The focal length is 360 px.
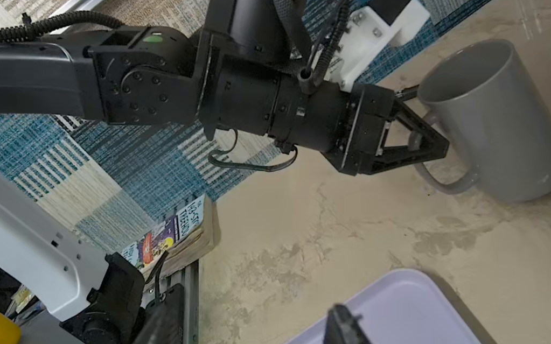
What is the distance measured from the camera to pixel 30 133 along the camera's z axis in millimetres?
645

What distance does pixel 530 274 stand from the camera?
32.6 cm

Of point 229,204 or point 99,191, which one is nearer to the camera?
point 229,204

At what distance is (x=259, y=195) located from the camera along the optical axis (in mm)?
621

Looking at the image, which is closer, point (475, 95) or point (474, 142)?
point (475, 95)

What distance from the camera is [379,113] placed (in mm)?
278

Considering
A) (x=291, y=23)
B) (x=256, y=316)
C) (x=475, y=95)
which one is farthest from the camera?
(x=256, y=316)

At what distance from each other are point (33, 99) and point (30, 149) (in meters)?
0.488

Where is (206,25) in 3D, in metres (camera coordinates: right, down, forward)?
(-0.052, -0.102, 0.256)

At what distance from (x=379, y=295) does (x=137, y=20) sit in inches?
20.68

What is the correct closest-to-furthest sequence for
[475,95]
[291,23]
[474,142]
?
[291,23], [475,95], [474,142]

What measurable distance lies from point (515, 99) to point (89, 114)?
0.328 metres

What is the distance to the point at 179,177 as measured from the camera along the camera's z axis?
74.7 cm

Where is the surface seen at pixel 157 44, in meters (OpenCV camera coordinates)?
(-0.090, -0.091, 0.262)

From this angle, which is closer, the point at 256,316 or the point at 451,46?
the point at 256,316

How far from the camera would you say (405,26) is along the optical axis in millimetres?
289

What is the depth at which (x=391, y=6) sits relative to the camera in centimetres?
28.3

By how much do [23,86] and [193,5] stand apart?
395 millimetres

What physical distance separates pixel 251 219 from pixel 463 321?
33.5 centimetres

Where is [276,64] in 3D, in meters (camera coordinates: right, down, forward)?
(0.000, -0.077, 0.271)

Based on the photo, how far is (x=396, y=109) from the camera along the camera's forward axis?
0.298 meters

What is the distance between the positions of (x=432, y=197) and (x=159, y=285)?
430 millimetres

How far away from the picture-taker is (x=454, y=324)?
1.076 ft
